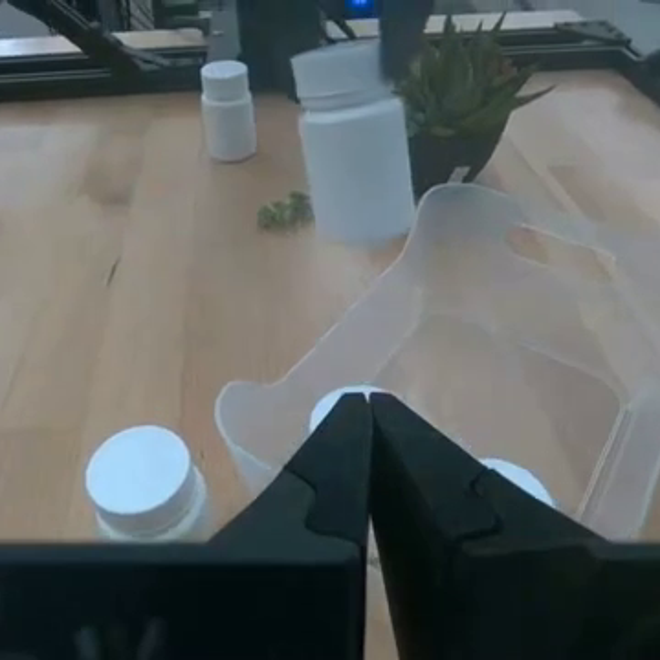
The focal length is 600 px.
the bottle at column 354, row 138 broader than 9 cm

no

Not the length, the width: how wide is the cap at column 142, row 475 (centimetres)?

about 3 cm

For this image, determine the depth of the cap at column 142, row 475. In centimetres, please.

about 21 cm

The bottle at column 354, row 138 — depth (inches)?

about 8 in

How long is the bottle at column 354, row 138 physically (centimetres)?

about 7 cm

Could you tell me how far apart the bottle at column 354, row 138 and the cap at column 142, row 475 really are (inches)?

about 6 in

